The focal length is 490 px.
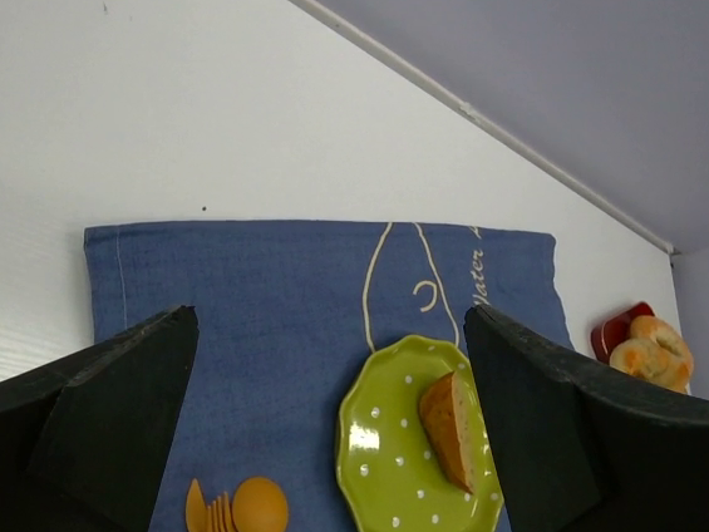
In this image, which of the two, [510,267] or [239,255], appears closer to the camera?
[239,255]

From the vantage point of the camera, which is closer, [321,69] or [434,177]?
[321,69]

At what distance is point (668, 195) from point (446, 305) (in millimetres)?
516

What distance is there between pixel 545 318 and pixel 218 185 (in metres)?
0.415

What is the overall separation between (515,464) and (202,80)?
41.5 centimetres

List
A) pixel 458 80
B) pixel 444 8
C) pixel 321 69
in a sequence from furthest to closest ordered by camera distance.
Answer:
pixel 458 80 > pixel 444 8 > pixel 321 69

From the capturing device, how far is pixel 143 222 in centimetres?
36.0

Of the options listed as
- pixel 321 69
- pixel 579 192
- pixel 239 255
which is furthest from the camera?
pixel 579 192

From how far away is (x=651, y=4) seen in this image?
510 mm

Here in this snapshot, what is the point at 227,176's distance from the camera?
1.355ft

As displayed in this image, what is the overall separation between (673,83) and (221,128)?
21.47 inches

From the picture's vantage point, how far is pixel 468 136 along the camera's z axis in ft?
2.073

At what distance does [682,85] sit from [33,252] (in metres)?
0.707

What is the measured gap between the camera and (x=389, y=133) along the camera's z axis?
546mm

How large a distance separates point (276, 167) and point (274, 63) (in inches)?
4.60

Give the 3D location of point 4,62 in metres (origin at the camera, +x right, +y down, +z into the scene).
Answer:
(-0.247, -0.144, 0.338)

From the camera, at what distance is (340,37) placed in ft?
1.799

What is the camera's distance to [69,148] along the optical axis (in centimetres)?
34.6

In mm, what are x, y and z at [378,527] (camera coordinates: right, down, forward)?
(19, 207, 389)

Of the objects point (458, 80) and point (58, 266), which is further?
point (458, 80)

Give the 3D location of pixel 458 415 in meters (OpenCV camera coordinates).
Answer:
(0.087, 0.125, 0.412)

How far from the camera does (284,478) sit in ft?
1.189

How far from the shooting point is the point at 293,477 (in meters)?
0.366
